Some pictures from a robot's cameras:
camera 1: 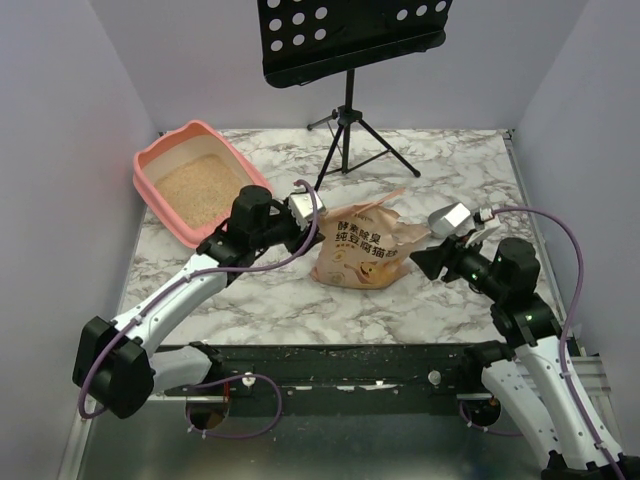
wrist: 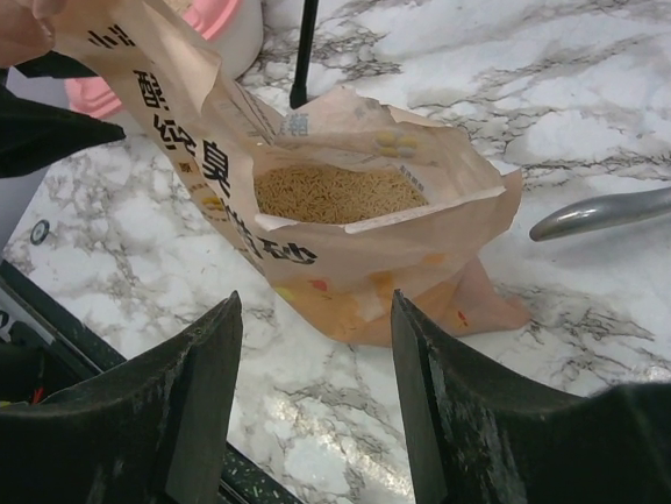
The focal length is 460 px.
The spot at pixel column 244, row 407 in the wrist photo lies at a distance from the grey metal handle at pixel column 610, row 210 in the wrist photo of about 0.319 m.
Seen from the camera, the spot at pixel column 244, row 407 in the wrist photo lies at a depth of 0.399 m.
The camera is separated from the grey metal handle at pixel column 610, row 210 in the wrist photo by 0.269 m.
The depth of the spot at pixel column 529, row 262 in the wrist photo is 0.326 m.
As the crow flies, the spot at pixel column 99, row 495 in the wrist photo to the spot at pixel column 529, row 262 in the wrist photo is 0.315 m.
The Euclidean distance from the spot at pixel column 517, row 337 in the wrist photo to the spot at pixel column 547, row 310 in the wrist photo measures 0.027 m.
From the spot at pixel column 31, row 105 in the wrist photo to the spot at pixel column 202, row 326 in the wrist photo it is 0.216 m.
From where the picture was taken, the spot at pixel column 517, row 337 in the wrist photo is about 0.313 m away.
